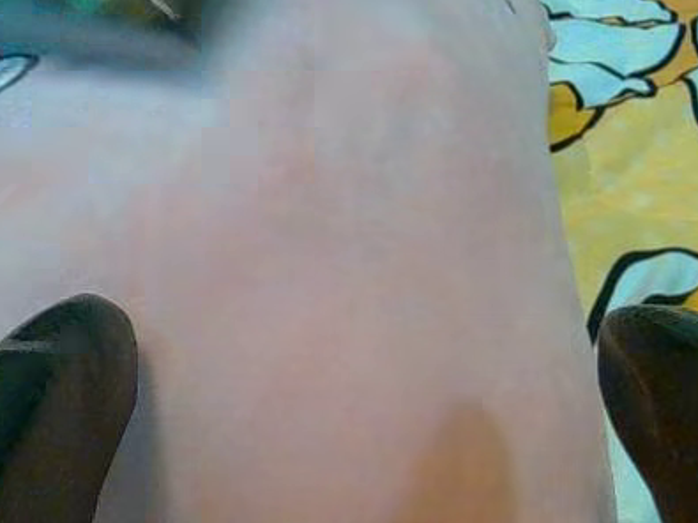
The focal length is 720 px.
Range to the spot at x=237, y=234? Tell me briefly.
Looks like 12.7 cm.
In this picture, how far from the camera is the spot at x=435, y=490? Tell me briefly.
Around 11.3 cm.
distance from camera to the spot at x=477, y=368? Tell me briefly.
Roughly 12.9 cm.
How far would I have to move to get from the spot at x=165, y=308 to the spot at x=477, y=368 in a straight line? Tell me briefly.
5.6 cm
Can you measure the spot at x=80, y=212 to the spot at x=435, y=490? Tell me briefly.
They're about 7.6 cm apart.
